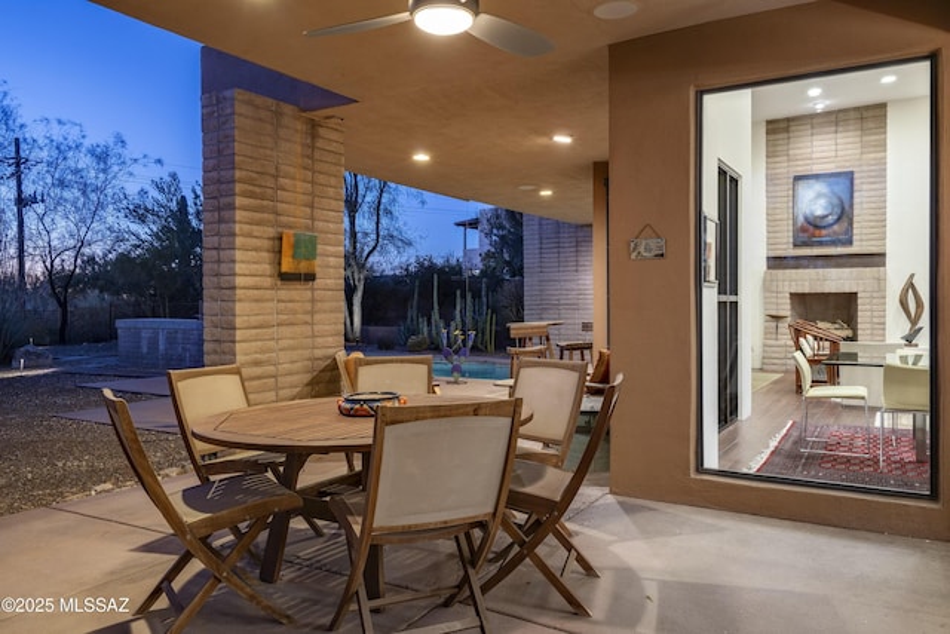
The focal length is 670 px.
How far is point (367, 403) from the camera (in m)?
2.664
